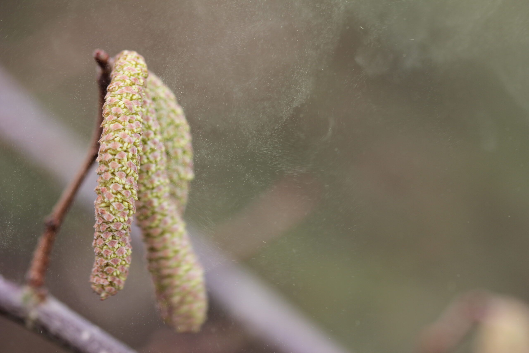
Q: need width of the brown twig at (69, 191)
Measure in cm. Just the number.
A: 0.2
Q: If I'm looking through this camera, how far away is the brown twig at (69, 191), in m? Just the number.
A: 0.108
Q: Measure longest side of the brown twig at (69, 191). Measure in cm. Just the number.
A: 4.6
